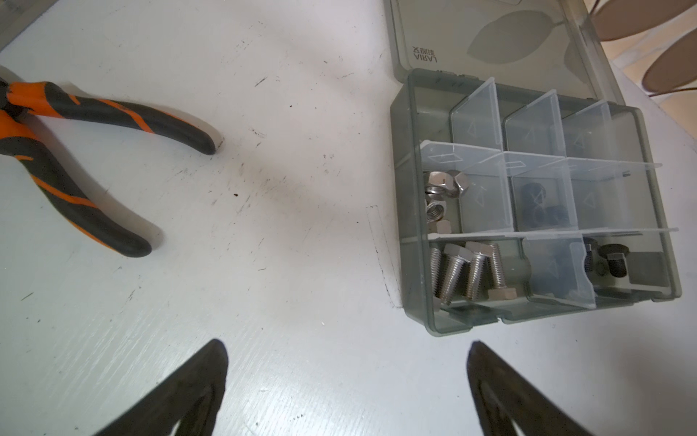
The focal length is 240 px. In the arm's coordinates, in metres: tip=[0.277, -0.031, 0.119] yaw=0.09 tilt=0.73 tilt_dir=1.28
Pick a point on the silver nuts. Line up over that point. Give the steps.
Silver nuts: at (441, 189)
Where the gripper would land: (306, 310)
Gap right in the picture ~ 0.111 m
Gap up in the picture ~ 0.093 m
Picture right, in the arm's axes = (cos(yaw), sin(yaw)) = (cos(0.09), sin(0.09)) = (0.996, 0.090)
Picture up, in the arm's axes = (-sin(yaw), cos(yaw)) = (-0.090, 0.996)
Move = gap right * picture right + gap up * picture up = 0.111 * (0.996, 0.090) + 0.093 * (-0.090, 0.996) = (0.102, 0.103) m
Goal = tip + move = (0.277, -0.031) + (0.102, 0.103) = (0.379, 0.072) m
Distance to move = sqrt(0.102**2 + 0.103**2) = 0.145 m
Lined up already (within 0.02 m)? 0.145 >= 0.02, so no
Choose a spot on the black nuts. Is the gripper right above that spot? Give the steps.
Black nuts: at (538, 210)
Where the gripper would land: (306, 310)
Gap right in the picture ~ 0.221 m
Gap up in the picture ~ 0.081 m
Picture right, in the arm's axes = (cos(yaw), sin(yaw)) = (cos(0.09), sin(0.09)) = (0.996, 0.090)
Picture up, in the arm's axes = (-sin(yaw), cos(yaw)) = (-0.090, 0.996)
Move = gap right * picture right + gap up * picture up = 0.221 * (0.996, 0.090) + 0.081 * (-0.090, 0.996) = (0.213, 0.101) m
Goal = tip + move = (0.277, -0.031) + (0.213, 0.101) = (0.490, 0.070) m
Distance to move = sqrt(0.213**2 + 0.101**2) = 0.236 m
Lined up (within 0.02 m)? 0.236 >= 0.02, so no
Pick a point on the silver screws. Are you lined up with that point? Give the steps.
Silver screws: at (476, 275)
Where the gripper would land: (306, 310)
Gap right in the picture ~ 0.150 m
Gap up in the picture ~ 0.024 m
Picture right, in the arm's axes = (cos(yaw), sin(yaw)) = (cos(0.09), sin(0.09)) = (0.996, 0.090)
Picture up, in the arm's axes = (-sin(yaw), cos(yaw)) = (-0.090, 0.996)
Move = gap right * picture right + gap up * picture up = 0.150 * (0.996, 0.090) + 0.024 * (-0.090, 0.996) = (0.147, 0.037) m
Goal = tip + move = (0.277, -0.031) + (0.147, 0.037) = (0.424, 0.006) m
Distance to move = sqrt(0.147**2 + 0.037**2) = 0.152 m
Lined up (within 0.02 m)? 0.152 >= 0.02, so no
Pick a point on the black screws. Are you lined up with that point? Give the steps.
Black screws: at (610, 260)
Where the gripper would land: (306, 310)
Gap right in the picture ~ 0.344 m
Gap up in the picture ~ 0.036 m
Picture right, in the arm's axes = (cos(yaw), sin(yaw)) = (cos(0.09), sin(0.09)) = (0.996, 0.090)
Picture up, in the arm's axes = (-sin(yaw), cos(yaw)) = (-0.090, 0.996)
Move = gap right * picture right + gap up * picture up = 0.344 * (0.996, 0.090) + 0.036 * (-0.090, 0.996) = (0.339, 0.067) m
Goal = tip + move = (0.277, -0.031) + (0.339, 0.067) = (0.616, 0.036) m
Distance to move = sqrt(0.339**2 + 0.067**2) = 0.346 m
Lined up (within 0.02 m)? 0.346 >= 0.02, so no
